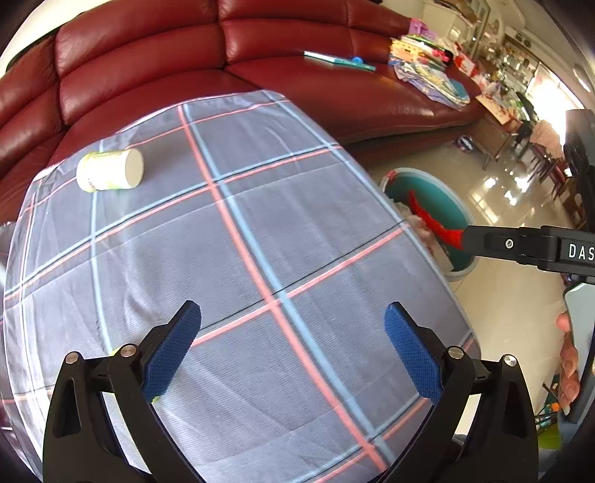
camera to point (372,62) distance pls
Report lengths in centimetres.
97.6 cm
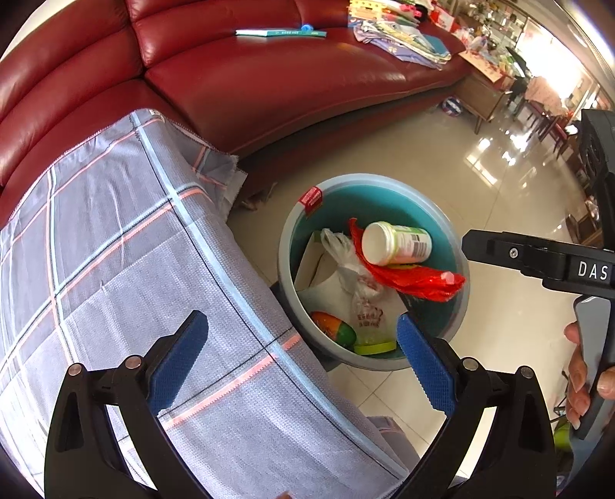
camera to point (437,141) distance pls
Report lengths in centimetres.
105.8 cm
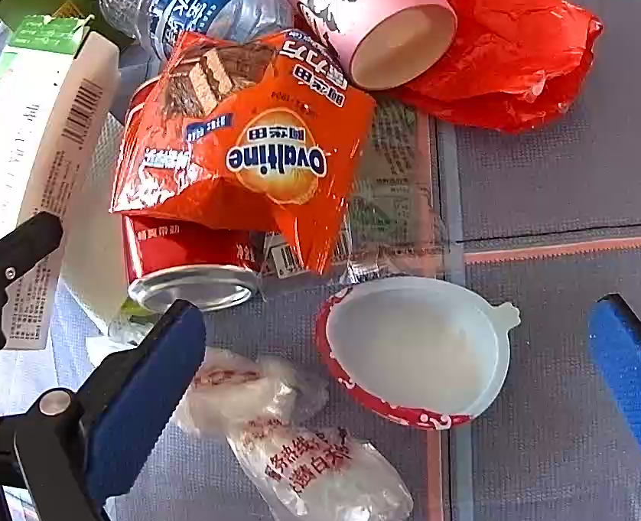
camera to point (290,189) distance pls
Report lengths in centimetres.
14.2 cm
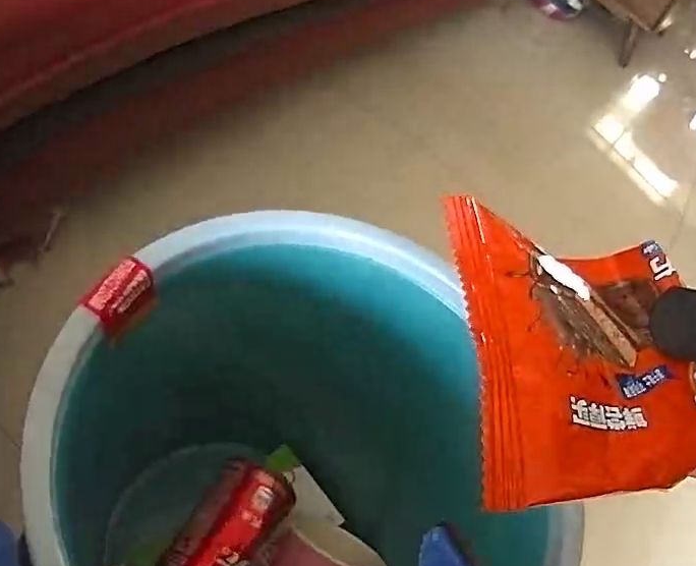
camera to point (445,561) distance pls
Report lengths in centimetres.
9.9 cm
